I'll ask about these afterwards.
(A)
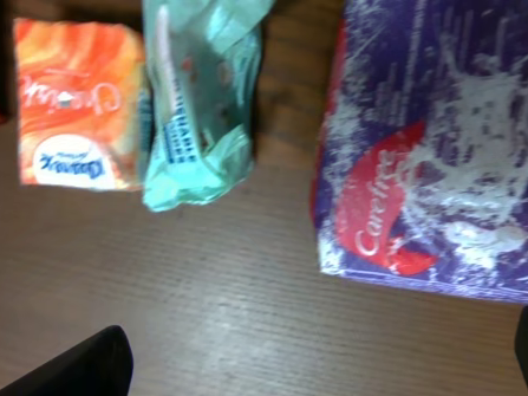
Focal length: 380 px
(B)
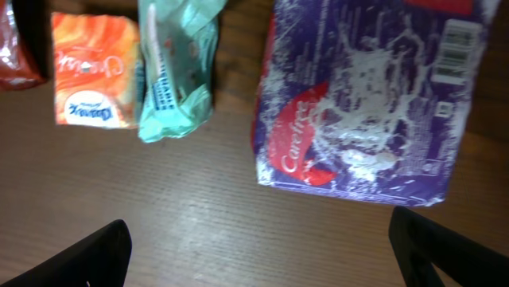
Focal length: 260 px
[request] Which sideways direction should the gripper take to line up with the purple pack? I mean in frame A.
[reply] right
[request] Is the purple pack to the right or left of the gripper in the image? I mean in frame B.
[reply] right
